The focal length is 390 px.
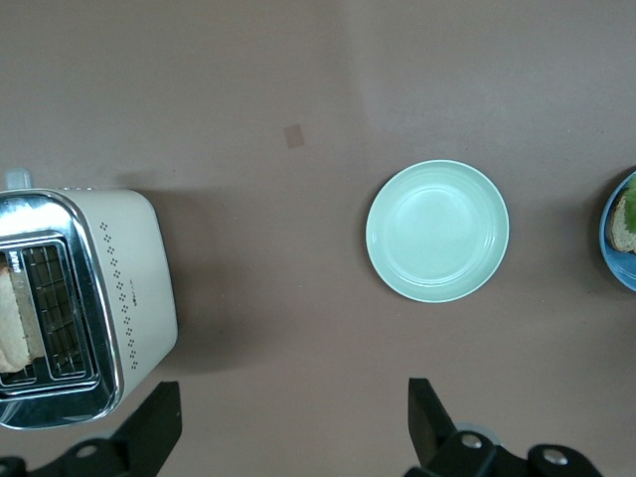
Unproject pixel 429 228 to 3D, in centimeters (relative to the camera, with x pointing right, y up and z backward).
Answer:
(15.5, 2.1, -55.0)

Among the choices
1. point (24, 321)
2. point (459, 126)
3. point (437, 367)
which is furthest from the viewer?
point (437, 367)

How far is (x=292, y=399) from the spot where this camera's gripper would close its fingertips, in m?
0.47

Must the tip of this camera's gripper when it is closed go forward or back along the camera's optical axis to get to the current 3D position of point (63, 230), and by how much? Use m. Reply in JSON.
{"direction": "forward", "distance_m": 0.209}

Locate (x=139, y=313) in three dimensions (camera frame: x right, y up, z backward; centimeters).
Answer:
(-21.4, -8.3, -45.1)

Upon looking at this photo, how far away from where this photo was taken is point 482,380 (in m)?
0.59

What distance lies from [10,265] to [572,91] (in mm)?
712

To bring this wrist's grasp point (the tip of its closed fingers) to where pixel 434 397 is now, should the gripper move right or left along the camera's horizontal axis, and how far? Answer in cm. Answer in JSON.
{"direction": "right", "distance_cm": 5.0}

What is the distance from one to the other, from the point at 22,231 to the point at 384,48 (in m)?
0.48

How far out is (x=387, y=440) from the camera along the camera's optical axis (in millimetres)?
603

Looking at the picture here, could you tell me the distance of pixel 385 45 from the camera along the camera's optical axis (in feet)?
1.71

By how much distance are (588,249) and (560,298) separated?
0.08 metres

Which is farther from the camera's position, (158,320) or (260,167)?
(260,167)

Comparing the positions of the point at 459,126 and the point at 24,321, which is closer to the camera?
the point at 24,321

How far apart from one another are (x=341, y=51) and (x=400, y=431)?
1.877 ft

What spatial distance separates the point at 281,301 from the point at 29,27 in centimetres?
51.0

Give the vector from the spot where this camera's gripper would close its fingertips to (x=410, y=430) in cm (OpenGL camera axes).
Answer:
(4.4, -0.9, 1.9)

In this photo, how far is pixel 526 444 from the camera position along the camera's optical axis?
60.3 centimetres

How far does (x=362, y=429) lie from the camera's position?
1.970 feet

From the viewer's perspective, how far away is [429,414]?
0.12 meters

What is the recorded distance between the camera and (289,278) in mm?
567

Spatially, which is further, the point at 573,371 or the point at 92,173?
the point at 573,371

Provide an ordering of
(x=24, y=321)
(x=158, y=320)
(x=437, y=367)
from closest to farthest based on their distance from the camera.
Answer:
1. (x=24, y=321)
2. (x=158, y=320)
3. (x=437, y=367)

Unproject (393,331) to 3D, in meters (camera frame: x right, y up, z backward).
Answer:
(0.108, -0.133, -0.578)

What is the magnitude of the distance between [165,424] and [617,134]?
2.154 ft

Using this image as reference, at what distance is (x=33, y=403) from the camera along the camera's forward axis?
1.307 feet

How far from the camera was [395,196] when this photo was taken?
21.20 inches
